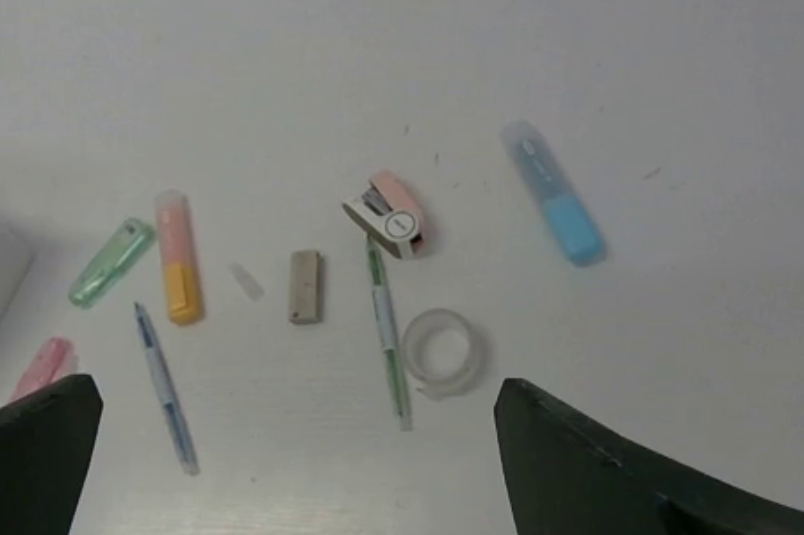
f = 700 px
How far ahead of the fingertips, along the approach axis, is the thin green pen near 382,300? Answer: 0.234 meters
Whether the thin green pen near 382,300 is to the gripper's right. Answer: yes
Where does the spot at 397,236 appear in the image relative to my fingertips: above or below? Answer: above
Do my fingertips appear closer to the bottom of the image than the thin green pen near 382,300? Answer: yes
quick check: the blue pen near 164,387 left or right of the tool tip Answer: left
